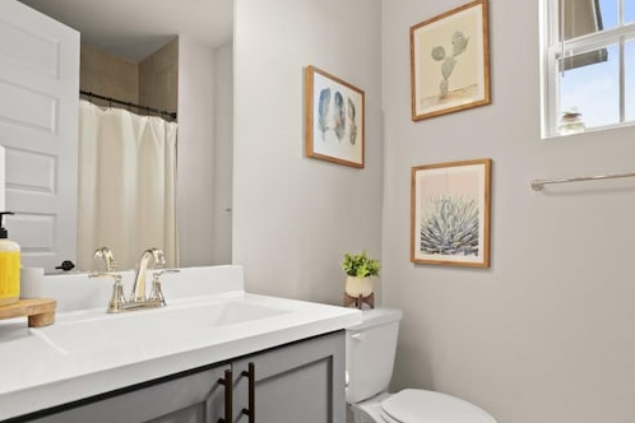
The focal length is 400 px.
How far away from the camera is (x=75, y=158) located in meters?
1.15

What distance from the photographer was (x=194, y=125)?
145 cm

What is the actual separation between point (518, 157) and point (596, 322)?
2.46 ft

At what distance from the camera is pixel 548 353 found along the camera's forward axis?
1.59 meters

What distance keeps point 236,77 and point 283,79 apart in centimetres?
25

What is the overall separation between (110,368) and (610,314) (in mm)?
1686

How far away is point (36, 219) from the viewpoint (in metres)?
1.07

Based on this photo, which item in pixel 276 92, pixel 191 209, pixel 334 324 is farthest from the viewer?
pixel 276 92

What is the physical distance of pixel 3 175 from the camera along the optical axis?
0.92m

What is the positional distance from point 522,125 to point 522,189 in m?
0.28

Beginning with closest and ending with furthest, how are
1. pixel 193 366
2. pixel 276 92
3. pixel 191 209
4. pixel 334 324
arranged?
pixel 193 366 → pixel 334 324 → pixel 191 209 → pixel 276 92

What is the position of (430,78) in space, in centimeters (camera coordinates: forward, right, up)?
(205, 58, 67)

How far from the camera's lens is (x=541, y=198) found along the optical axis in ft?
5.45

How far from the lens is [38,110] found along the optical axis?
1.09 metres

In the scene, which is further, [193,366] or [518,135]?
[518,135]

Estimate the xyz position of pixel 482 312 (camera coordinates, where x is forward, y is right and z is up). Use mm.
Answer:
(1785, 766, -470)

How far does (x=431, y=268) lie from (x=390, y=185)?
0.51m

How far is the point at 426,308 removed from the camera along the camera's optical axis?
1.97 m

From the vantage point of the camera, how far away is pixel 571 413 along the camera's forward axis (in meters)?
1.52

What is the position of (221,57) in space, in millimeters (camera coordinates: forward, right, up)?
(1532, -350, 562)

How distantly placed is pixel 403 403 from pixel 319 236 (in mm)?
790

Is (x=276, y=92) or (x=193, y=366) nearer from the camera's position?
(x=193, y=366)

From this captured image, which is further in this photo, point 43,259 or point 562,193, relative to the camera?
point 562,193
